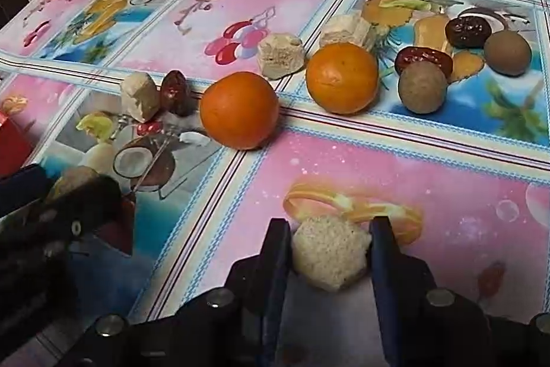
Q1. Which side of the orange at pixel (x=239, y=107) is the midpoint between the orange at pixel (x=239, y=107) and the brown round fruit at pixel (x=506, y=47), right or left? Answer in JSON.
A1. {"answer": "right"}

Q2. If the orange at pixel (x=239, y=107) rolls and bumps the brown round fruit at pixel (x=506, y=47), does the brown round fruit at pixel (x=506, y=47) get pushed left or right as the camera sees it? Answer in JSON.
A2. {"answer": "right"}

